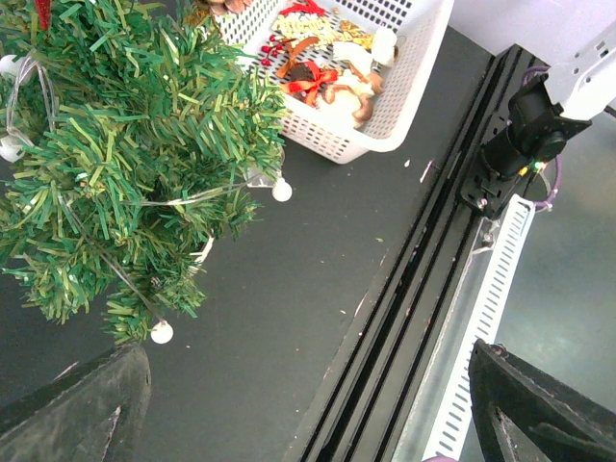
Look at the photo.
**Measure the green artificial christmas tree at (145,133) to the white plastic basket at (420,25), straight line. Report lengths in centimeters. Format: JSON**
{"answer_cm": 52.6}

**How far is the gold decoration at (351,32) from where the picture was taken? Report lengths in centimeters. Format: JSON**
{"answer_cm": 59.6}

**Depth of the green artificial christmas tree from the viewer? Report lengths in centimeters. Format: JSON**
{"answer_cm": 19.4}

